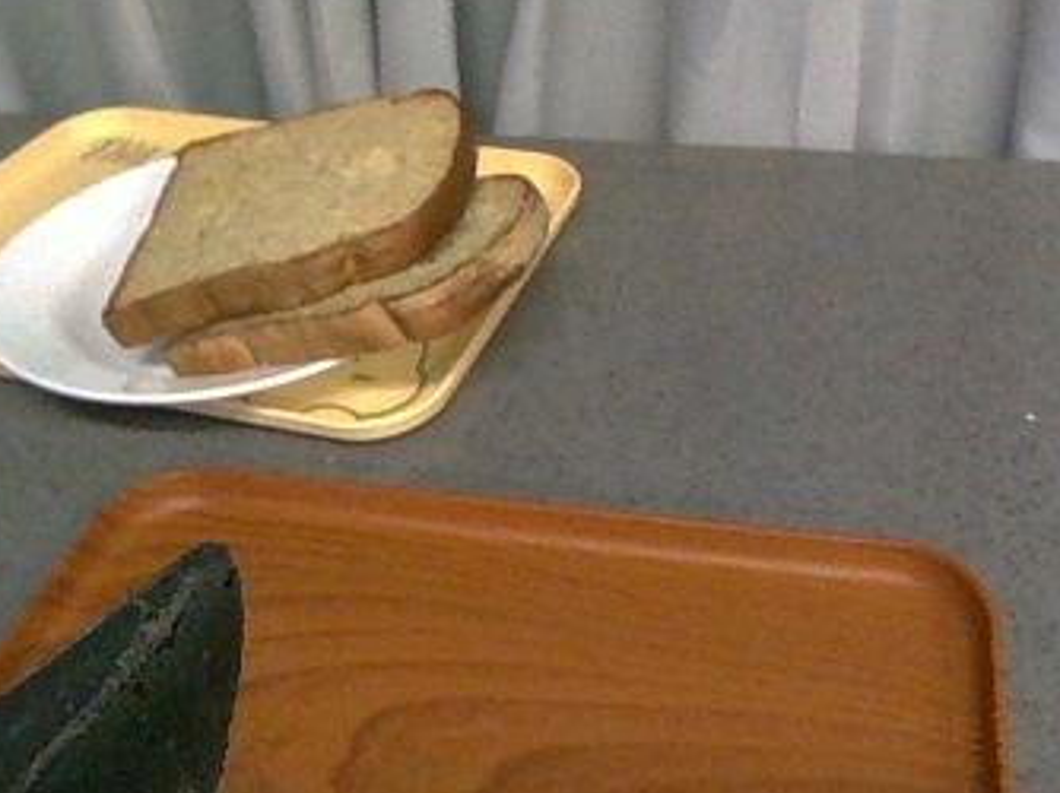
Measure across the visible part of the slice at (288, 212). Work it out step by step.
Actual size ≈ 14.0 cm
Endpoints: (135, 250), (474, 168)
Size in the image = √((474 − 135)² + (250 − 168)²) = 349 px
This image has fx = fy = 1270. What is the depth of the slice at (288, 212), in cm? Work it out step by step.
Distance = focal length × actual size / size in the image = 1270 × 14.0 / 349 = 50.9 cm
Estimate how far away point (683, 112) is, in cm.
68.8
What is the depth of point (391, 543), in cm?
44.5
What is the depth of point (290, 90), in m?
0.715
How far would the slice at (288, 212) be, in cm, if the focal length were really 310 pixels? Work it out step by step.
Distance = focal length × actual size / size in the image = 310 × 14.0 / 349 = 12.4 cm
